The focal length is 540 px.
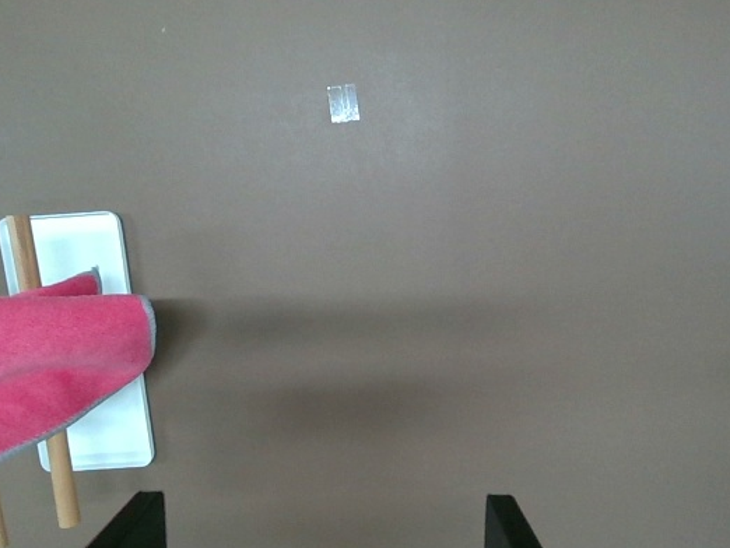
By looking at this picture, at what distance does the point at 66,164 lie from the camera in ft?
1.559

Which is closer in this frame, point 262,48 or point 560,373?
point 262,48

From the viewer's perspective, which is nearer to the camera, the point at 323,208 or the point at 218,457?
the point at 323,208

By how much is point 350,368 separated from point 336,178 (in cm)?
17.4

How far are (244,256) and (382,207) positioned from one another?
131mm

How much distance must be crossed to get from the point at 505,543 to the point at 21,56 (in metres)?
0.529

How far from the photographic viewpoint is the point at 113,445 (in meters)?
0.508

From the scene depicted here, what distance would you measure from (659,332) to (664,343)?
12 millimetres

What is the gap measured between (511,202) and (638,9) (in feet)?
0.617

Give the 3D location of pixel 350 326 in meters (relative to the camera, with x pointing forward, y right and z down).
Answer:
(0.497, -0.014, 0.048)

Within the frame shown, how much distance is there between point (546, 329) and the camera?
0.499 metres

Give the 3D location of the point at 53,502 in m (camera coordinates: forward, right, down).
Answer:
(0.519, -0.308, 0.226)

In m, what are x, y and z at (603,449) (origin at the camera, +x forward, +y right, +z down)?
(0.516, 0.231, 0.170)

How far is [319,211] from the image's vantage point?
48.3 centimetres

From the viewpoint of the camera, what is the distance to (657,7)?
461 millimetres

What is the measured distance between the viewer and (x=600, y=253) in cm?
48.9

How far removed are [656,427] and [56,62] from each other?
635mm

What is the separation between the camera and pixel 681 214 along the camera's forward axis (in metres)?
0.485

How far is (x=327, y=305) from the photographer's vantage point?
1.621 ft

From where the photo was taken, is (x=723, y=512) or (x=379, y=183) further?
(x=723, y=512)

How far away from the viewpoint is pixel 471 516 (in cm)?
52.5
